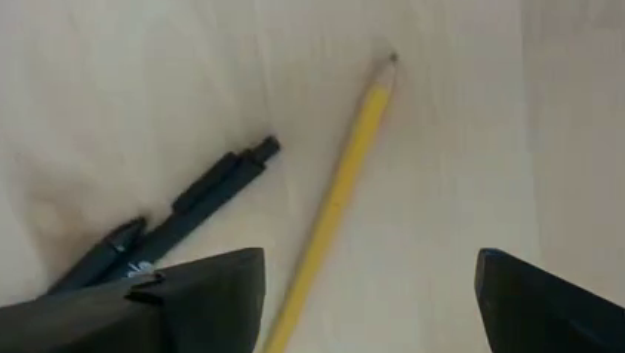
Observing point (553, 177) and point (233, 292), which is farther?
point (553, 177)

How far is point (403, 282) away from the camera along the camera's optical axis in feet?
0.586

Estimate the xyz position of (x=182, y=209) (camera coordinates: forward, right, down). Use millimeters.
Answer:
(171, -46, 12)

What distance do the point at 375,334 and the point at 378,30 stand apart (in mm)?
112

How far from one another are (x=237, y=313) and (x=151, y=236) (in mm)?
89

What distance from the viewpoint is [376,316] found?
18.3cm

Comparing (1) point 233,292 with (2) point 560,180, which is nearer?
(1) point 233,292

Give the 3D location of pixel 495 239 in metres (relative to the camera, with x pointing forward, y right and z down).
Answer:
(0.173, 0.066, 0.023)

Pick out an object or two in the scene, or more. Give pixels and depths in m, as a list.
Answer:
- black pen (182,212): 0.171 m
- long yellow pencil (331,205): 0.169 m

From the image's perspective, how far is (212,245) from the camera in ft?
0.580

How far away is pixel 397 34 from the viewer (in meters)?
0.155

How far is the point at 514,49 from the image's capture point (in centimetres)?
15.5

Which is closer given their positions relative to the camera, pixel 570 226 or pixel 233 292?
pixel 233 292

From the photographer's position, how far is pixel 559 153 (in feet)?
0.537

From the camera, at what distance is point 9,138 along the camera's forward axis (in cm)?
16.8

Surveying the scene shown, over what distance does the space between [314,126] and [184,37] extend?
51mm

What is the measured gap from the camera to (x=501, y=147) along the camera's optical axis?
0.537 ft

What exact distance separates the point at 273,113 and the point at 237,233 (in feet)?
0.151
